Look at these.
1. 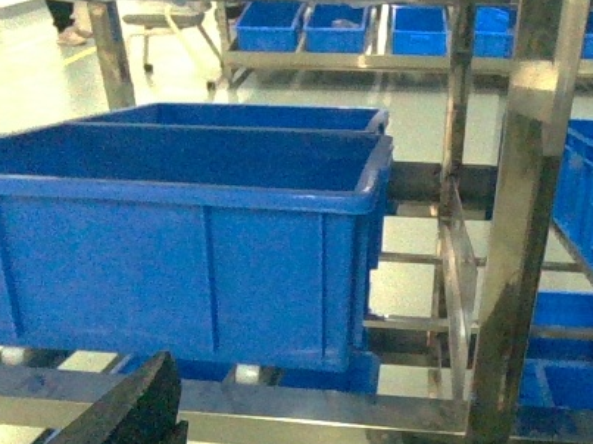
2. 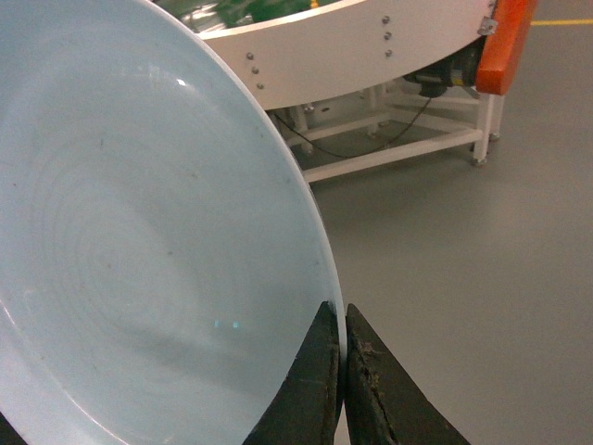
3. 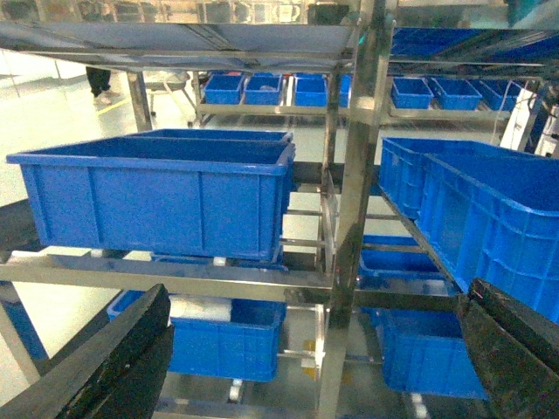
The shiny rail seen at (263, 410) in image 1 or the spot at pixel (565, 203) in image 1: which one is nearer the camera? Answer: the shiny rail seen at (263, 410) in image 1
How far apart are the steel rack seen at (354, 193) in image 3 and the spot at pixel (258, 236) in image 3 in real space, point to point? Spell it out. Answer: eight inches
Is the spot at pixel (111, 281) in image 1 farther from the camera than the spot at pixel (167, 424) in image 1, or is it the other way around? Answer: the spot at pixel (111, 281) in image 1
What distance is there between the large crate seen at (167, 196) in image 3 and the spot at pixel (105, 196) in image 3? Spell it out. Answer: four inches
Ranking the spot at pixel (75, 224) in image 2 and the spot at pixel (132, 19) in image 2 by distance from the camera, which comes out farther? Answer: the spot at pixel (75, 224) in image 2
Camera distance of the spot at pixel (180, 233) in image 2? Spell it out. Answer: five inches
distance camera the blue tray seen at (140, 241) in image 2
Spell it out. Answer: five inches
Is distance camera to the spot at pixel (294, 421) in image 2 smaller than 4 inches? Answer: yep
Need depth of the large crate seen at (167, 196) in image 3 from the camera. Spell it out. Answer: twenty-three inches
